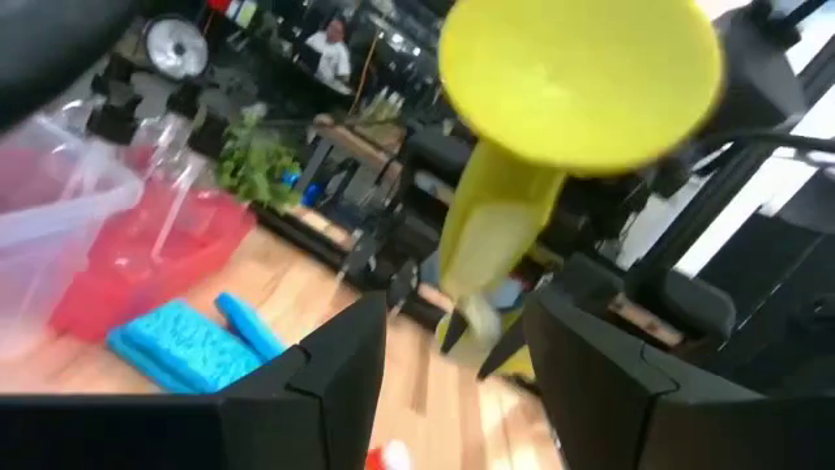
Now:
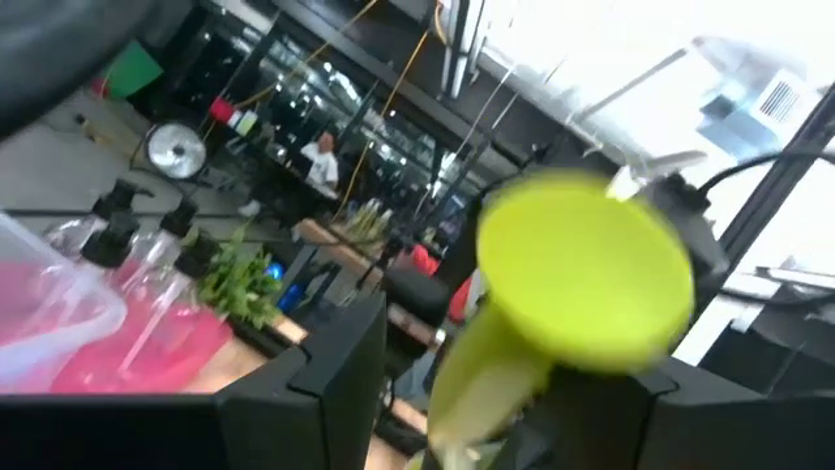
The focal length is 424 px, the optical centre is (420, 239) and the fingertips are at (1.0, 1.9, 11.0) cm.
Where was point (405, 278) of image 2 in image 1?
[431, 137]
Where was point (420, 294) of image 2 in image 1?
[449, 152]
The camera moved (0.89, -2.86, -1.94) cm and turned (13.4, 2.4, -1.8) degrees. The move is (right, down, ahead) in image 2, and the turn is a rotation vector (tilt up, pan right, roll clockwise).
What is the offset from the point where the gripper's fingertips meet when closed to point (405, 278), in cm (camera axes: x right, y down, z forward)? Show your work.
Match in image 1: (431, 137)
Lens distortion: small
Corrected for the turn = (431, 137) rotated by (-13.4, -2.4, 1.8) degrees = (415, 238)
Shift in y = 238 - 278 = -40 px
Pixels from centre = 238 - 239 = -1 px
Depth = (focal length × move down - pixels from centre × move ahead) / shift = (424 × (-2.86) - (-1) × (-1.94)) / (-40) = (-1212.64 - 1.94) / (-40) = -1214.58 / (-40) = 30.4 cm
Right of the camera = (x - centre x) × depth / focal length = (405 - 420) × 30.4 / 424 = -1.1 cm
Down from the camera = (y - centre y) × depth / focal length = (278 - 239) × 30.4 / 424 = 2.8 cm
From the fingertips = (right, down, depth) - fingertips = (-1.1, 2.8, 30.4) - (1.0, 1.9, 11.0) = (-2.1, 0.9, 19.4) cm
Is that point where the fingertips would close? no
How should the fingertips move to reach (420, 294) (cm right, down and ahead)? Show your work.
Match in image 1: (449, 152)
Lens distortion: small
Corrected for the turn = (449, 152) rotated by (-13.4, -2.4, 1.8) degrees = (432, 253)
Shift in y = 253 - 294 = -41 px
Pixels from centre = 253 - 239 = 14 px
Depth = (focal length × move down - pixels from centre × move ahead) / shift = (424 × (-2.86) - 14 × (-1.94)) / (-41) = (-1212.64 - (-27.16)) / (-41) = -1185.48 / (-41) = 28.9 cm
Right of the camera = (x - centre x) × depth / focal length = (420 - 420) × 28.9 / 424 = 0.0 cm
Down from the camera = (y - centre y) × depth / focal length = (294 - 239) × 28.9 / 424 = 3.7 cm
From the fingertips = (right, down, depth) - fingertips = (0.0, 3.7, 28.9) - (1.0, 1.9, 11.0) = (-1.0, 1.8, 17.9) cm
Is that point where the fingertips would close? no
